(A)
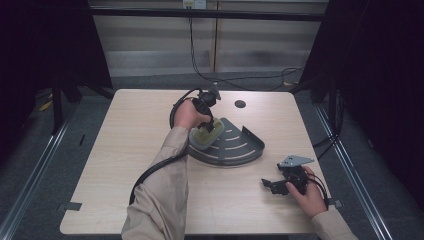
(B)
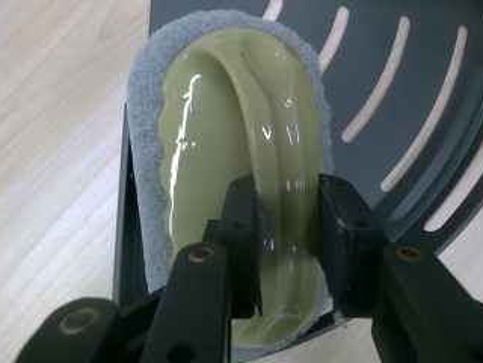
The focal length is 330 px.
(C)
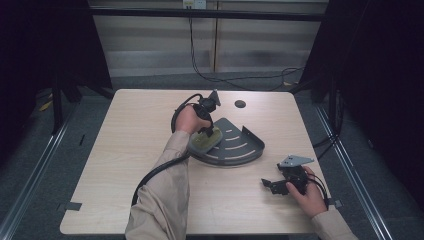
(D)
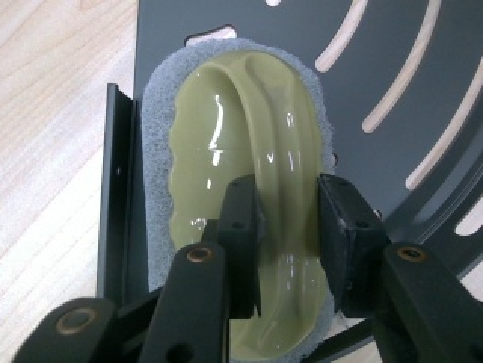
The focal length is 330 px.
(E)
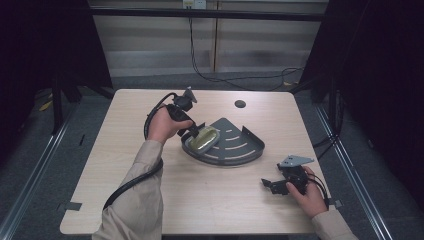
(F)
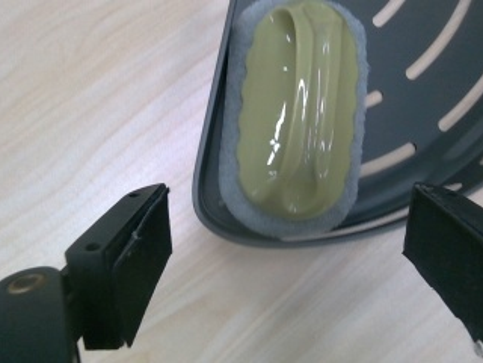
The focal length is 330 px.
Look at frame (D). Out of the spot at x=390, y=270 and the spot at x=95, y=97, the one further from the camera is the spot at x=95, y=97.
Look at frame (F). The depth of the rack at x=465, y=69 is 8.3 in.
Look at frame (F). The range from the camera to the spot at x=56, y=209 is 7.7 in.
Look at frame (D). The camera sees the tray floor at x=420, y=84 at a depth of 6.8 in.
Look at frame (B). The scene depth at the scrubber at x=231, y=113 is 4.2 in.
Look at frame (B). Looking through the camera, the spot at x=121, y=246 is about 7.2 in away.
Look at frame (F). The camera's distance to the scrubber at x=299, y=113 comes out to 6.0 in.
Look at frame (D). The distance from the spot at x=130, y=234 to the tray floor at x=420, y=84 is 6.7 in.
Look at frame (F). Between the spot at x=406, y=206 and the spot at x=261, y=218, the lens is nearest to the spot at x=261, y=218.
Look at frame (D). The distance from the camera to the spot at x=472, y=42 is 6.8 in.
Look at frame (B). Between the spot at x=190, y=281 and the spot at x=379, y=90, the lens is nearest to the spot at x=190, y=281.
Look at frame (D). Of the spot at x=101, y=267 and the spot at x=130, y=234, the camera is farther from the spot at x=130, y=234.
